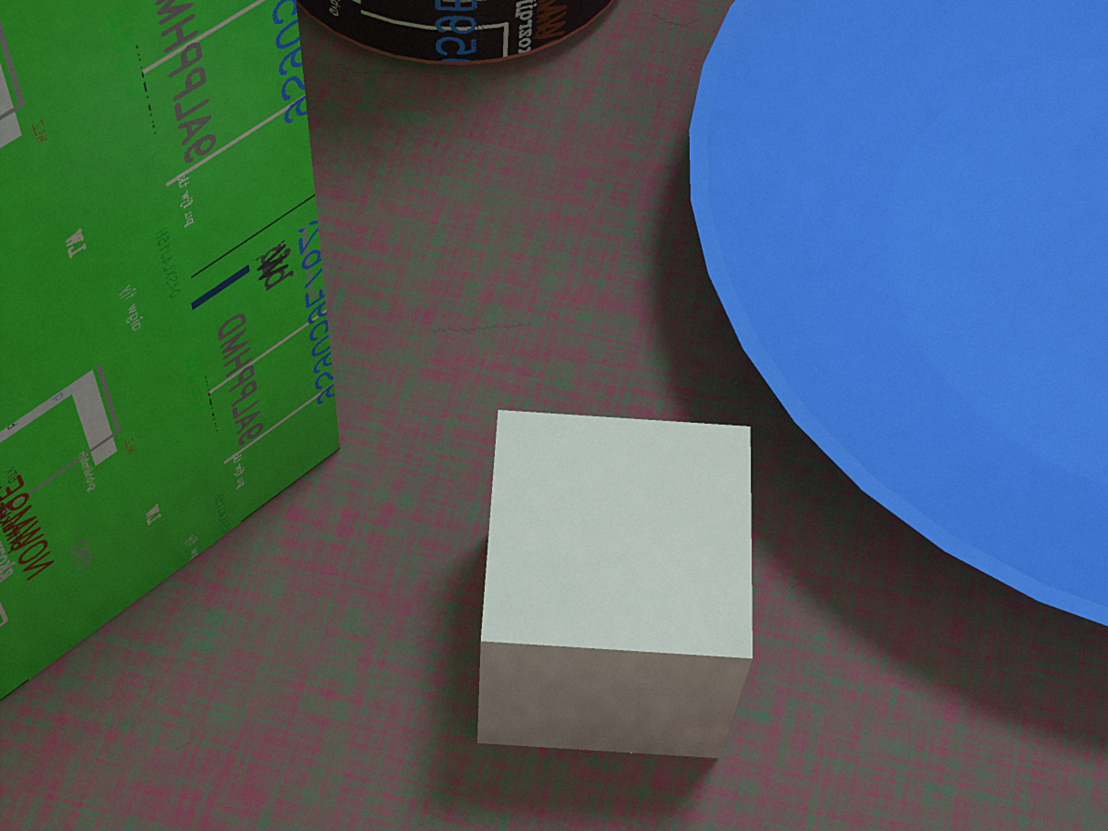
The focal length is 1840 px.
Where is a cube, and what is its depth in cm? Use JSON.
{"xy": [616, 584], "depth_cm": 25.4}
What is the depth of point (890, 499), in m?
0.277
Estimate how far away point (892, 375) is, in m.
0.308
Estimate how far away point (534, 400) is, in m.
0.313
